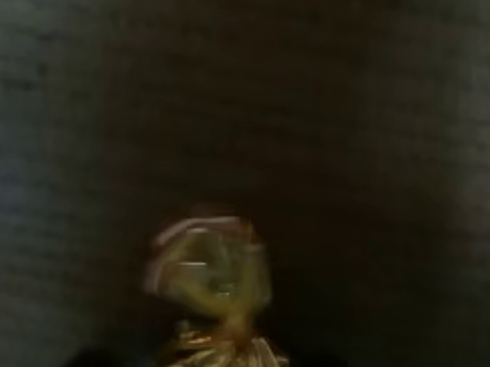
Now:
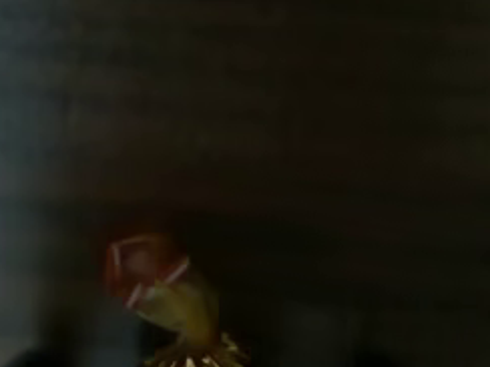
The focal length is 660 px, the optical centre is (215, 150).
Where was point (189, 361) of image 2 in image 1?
moved
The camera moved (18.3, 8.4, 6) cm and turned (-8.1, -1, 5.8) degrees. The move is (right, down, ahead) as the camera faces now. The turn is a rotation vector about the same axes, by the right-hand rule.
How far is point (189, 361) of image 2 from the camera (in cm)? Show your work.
In image 1: it moved, so can't triangulate
Depth ≈ 8.3 cm
